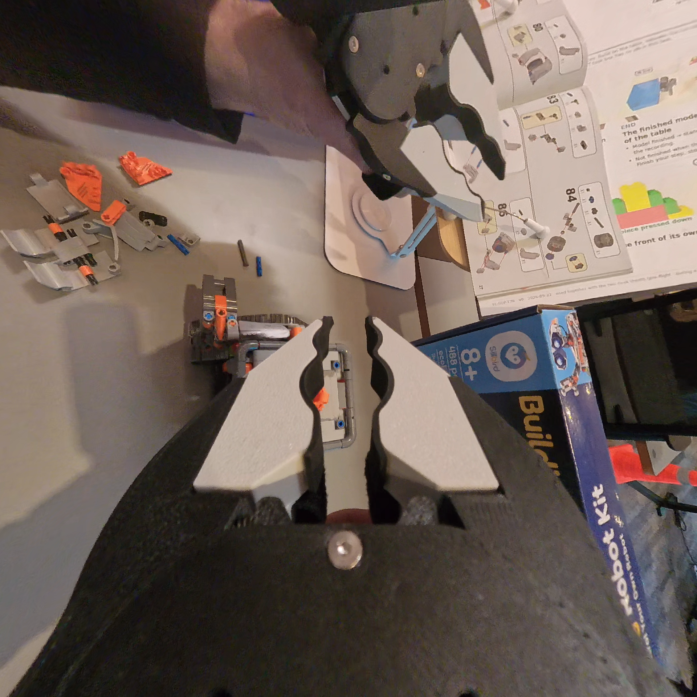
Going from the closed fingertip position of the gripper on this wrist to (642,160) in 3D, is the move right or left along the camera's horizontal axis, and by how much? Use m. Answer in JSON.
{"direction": "right", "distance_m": 0.256}

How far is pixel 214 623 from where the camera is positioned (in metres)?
0.041

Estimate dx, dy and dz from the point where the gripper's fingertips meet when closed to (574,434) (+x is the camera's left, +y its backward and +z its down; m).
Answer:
(-0.167, -0.065, 0.079)

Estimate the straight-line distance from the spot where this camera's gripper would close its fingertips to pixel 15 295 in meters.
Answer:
0.280

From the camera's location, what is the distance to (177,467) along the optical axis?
0.066m

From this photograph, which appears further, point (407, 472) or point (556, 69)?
point (556, 69)

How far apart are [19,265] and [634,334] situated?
4.927 ft

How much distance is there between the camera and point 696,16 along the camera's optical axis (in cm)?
25.9

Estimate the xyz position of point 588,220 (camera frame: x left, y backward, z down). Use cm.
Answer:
(-21.3, -26.0, -11.3)

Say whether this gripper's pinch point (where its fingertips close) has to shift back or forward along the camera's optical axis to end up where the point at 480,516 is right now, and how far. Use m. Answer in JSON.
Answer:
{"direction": "back", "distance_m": 0.094}

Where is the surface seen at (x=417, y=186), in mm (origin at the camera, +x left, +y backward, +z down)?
(-45, -191, -106)

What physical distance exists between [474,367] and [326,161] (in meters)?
0.361

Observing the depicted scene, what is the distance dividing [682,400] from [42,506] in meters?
1.454

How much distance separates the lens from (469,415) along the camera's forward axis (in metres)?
0.081

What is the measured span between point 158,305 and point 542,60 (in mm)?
430

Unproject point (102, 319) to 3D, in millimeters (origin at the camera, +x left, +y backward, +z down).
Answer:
(219, -261, -26)

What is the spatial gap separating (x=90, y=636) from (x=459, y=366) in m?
0.293

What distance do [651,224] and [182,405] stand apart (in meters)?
0.448

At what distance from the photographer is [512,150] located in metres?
0.276

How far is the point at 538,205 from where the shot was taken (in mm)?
270

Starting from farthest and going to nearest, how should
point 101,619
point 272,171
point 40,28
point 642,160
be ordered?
point 272,171 > point 642,160 > point 40,28 > point 101,619

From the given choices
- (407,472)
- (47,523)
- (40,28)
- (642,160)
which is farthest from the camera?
(642,160)

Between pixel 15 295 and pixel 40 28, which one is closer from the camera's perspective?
pixel 40 28

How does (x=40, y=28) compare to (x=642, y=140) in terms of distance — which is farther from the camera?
(x=642, y=140)

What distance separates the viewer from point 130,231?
27.1cm

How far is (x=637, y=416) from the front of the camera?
103.8 centimetres

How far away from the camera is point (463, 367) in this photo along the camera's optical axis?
29.0cm
